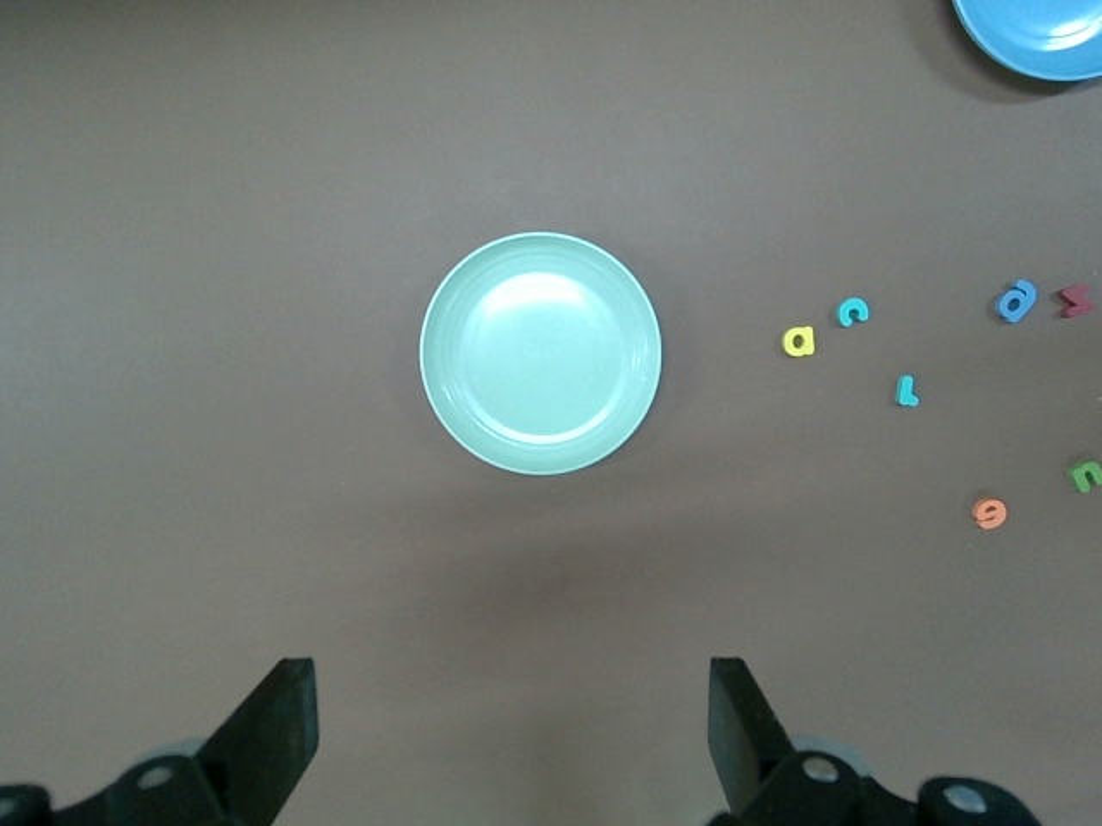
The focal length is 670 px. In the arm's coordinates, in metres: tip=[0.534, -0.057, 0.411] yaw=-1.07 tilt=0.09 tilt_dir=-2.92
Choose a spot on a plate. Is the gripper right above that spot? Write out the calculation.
Plate: pixel (541, 343)
Spot straight below the gripper: (556, 408)
Error right in the image ≈ -0.012 m
Error up in the image ≈ 0.055 m
Image right, in the arm's axes = (cos(yaw), sin(yaw)) = (cos(-1.07), sin(-1.07)) = (0.480, -0.877)
Image up, in the arm's axes = (-sin(yaw), cos(yaw)) = (0.877, 0.480)
Move = error right × image right + error up × image up = -0.012 × (0.480, -0.877) + 0.055 × (0.877, 0.480) = (0.042, 0.037) m
Goal = tip + move = (0.534, -0.057) + (0.042, 0.037) = (0.576, -0.020) m
Length of the move = √(0.042² + 0.037²) = 0.056 m
Lined up (within 0.02 m)? 0.056 ≥ 0.02, so no
